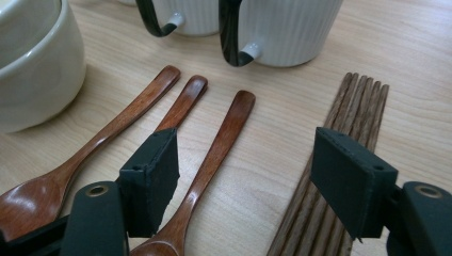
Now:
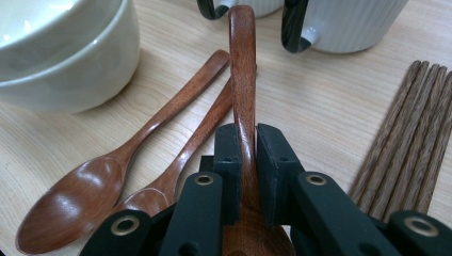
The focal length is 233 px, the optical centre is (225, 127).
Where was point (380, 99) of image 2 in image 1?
[319, 108]
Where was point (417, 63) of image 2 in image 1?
[348, 75]
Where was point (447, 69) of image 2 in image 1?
[373, 80]
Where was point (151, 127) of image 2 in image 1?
[95, 144]
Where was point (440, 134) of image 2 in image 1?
[370, 137]
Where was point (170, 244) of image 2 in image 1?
on the gripper
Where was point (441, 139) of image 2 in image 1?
[370, 141]
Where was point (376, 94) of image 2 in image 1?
[316, 103]
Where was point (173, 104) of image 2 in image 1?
[119, 119]
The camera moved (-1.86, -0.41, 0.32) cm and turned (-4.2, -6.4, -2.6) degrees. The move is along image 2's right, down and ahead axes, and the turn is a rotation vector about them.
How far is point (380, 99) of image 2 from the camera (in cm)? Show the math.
In image 1: (319, 108)
Lens distortion: small
Corrected for the turn = (319, 108) rotated by (4.2, 6.4, 2.6) degrees = (353, 94)
Parallax in x = 353 - 380 = -27 px
Pixels from centre = 353 - 225 = 128 px
Depth = (focal length * move right - pixels from centre * move ahead) / parallax = (233 * (-1.86) - 128 * 0.32) / (-27) = (-433.38 - 40.96) / (-27) = -474.34 / (-27) = 17.6 cm
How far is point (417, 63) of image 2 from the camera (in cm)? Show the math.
In image 1: (348, 75)
Lens distortion: small
Corrected for the turn = (348, 75) rotated by (4.2, 6.4, 2.6) degrees = (389, 59)
Parallax in x = 389 - 417 = -28 px
Pixels from centre = 389 - 225 = 164 px
Depth = (focal length * move right - pixels from centre * move ahead) / parallax = (233 * (-1.86) - 164 * 0.32) / (-28) = (-433.38 - 52.48) / (-28) = -485.86 / (-28) = 17.4 cm
